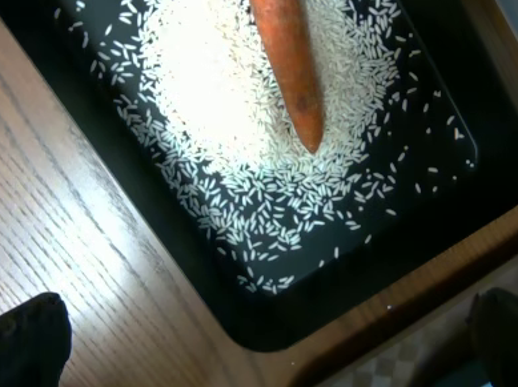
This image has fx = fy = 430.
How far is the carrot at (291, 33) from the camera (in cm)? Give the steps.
True span ≈ 2.5 cm
Opposite edges: (261, 39), (308, 30)
Span in pixels = √((308 - 261)² + (39 - 30)²) = 48 px
Depth = focal length · true span / span in pixels = 430 · 2.5 / 48 = 22.4 cm
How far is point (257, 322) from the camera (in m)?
0.250
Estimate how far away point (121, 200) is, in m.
0.252
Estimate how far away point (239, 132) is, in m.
0.245
